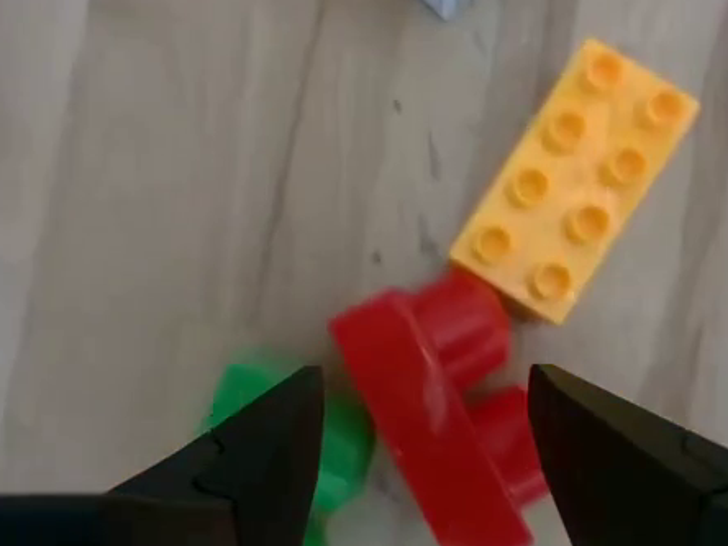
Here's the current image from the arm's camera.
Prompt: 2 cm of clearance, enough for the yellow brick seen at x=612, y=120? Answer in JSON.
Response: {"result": false}

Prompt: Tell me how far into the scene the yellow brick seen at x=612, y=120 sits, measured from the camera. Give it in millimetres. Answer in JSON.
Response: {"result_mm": 124}

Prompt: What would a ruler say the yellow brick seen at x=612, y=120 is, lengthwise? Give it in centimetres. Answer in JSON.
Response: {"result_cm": 6.2}

